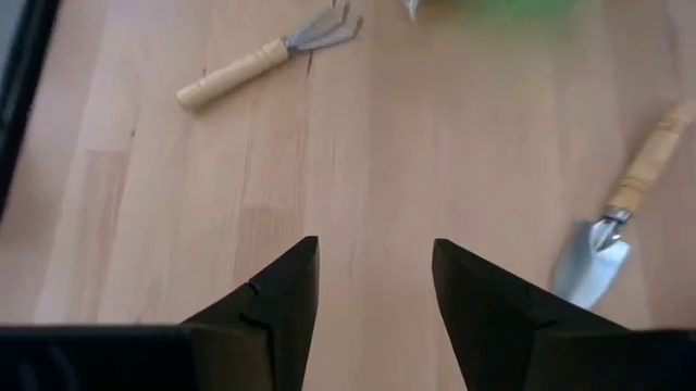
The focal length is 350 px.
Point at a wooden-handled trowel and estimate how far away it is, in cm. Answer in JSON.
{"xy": [593, 256], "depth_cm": 23.9}
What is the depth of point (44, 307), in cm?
24.9
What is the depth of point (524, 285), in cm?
7.5
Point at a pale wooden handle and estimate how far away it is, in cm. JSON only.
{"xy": [197, 93], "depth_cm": 27.0}
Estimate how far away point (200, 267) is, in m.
0.251
